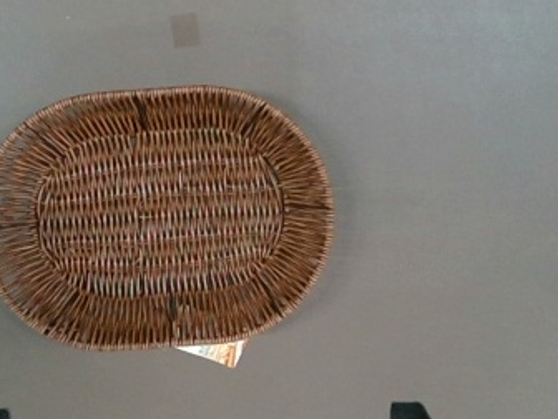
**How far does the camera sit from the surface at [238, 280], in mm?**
The range from the camera to the surface at [238, 280] is 582 mm.

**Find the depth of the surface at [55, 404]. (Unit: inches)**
The camera sees the surface at [55, 404] at a depth of 23.6 in.

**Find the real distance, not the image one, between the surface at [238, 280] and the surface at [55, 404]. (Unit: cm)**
The surface at [238, 280] and the surface at [55, 404] sit about 21.0 cm from each other.

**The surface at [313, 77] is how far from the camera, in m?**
The camera is separated from the surface at [313, 77] by 0.570 m.

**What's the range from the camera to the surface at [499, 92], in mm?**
The surface at [499, 92] is at a depth of 586 mm.

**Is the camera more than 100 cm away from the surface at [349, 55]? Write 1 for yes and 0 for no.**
0

